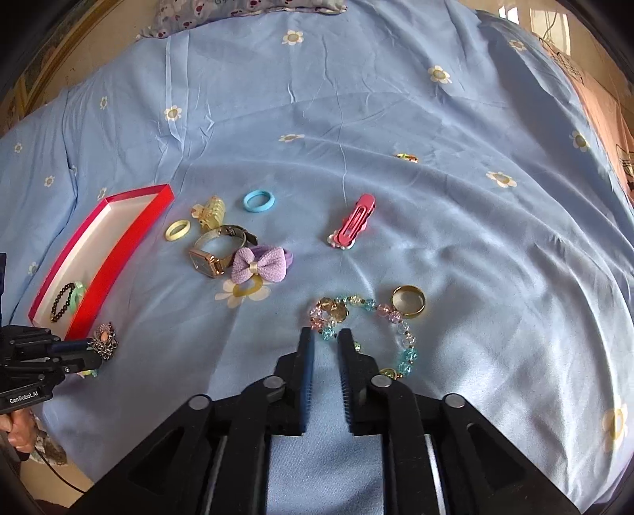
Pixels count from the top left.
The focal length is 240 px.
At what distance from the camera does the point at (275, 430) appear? 6.4 centimeters
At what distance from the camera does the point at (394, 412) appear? 6.3 centimeters
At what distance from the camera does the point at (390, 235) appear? 19.7 centimeters
